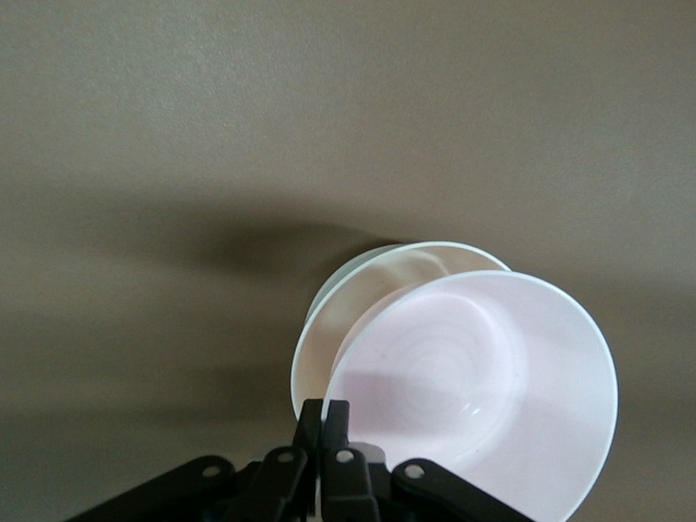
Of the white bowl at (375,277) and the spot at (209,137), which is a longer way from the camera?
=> the white bowl at (375,277)
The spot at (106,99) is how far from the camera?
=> 6.7 inches
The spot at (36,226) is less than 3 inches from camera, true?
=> no
